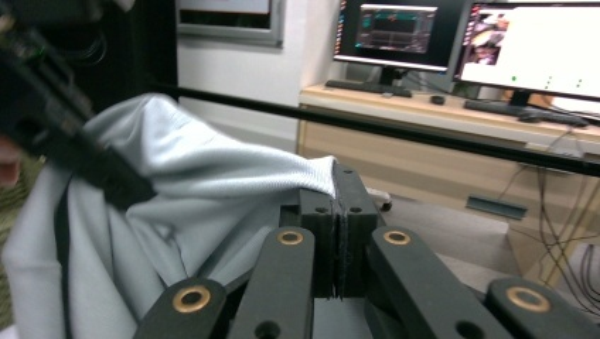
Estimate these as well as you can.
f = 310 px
Comparing how far the point at x=545, y=216 and the point at x=299, y=242 are from the camera, the nearer is the point at x=299, y=242.
Along the camera's viewing axis, the point at x=176, y=185 is 16.8 cm out.
Relative to the camera, the point at x=297, y=75 sits at a depth of 137.6 cm.
Looking at the point at x=210, y=40 and the point at x=157, y=253, what sits nearer the lens is the point at x=157, y=253.
In camera coordinates, the point at x=241, y=30 has a depth of 140.5 cm.
The 3D distance between the point at x=299, y=242 and the point at x=241, y=30 comes to 151.1 cm.
